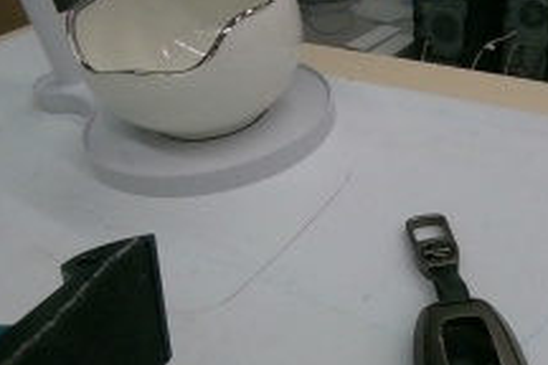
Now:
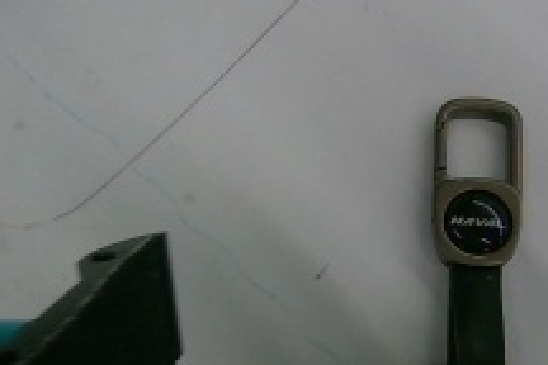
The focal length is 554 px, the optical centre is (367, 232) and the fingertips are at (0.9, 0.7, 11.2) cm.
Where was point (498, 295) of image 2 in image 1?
[457, 275]
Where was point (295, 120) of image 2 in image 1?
[337, 244]
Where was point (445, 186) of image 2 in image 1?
[418, 244]
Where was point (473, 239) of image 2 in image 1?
[438, 255]
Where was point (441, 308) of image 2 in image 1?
[432, 295]
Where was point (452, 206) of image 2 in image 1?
[424, 248]
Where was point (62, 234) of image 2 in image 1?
[224, 310]
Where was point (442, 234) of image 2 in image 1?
[422, 259]
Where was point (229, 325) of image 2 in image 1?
[323, 327]
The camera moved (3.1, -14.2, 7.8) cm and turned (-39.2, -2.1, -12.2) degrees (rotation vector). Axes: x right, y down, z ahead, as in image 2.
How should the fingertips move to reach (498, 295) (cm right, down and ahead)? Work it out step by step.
Match in image 1: (457, 275)
Lens distortion: small
Without the rotation = (457, 275) rotated by (39.2, 2.1, 12.2) degrees = (533, -122)
Parallax in y = -122 - 295 = -417 px
Pixels from centre = -122 - 232 = -354 px
Depth = (focal length * move down - pixels from centre * move ahead) / parallax = (554 * (-14.2) - (-354) * 7.8) / (-417) = (-7866.8 - (-2761.2)) / (-417) = -5105.6 / (-417) = 12.2 cm
Right of the camera = (x - centre x) * depth / focal length = (498 - 367) * 12.2 / 554 = 2.9 cm
Down from the camera = (y - centre y) * depth / focal length = (295 - 232) * 12.2 / 554 = 1.4 cm
From the fingertips = (right, down, depth) - fingertips = (2.9, 1.4, 12.2) - (0.9, 0.7, 11.2) = (2.0, 0.7, 1.0) cm
Between the fingers? maybe
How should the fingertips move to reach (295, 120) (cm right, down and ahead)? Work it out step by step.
Match in image 1: (337, 244)
Lens distortion: small
Without the rotation = (337, 244) rotated by (39.2, 2.1, 12.2) degrees = (400, -203)
Parallax in y = -203 - 120 = -323 px
Pixels from centre = -203 - 232 = -435 px
Depth = (focal length * move down - pixels from centre * move ahead) / parallax = (554 * (-14.2) - (-435) * 7.8) / (-323) = (-7866.8 - (-3393)) / (-323) = -4473.8 / (-323) = 13.9 cm
Right of the camera = (x - centre x) * depth / focal length = (295 - 367) * 13.9 / 554 = -1.8 cm
Down from the camera = (y - centre y) * depth / focal length = (120 - 232) * 13.9 / 554 = -2.8 cm
From the fingertips = (right, down, depth) - fingertips = (-1.8, -2.8, 13.9) - (0.9, 0.7, 11.2) = (-2.7, -3.5, 2.7) cm
Between the fingers? no
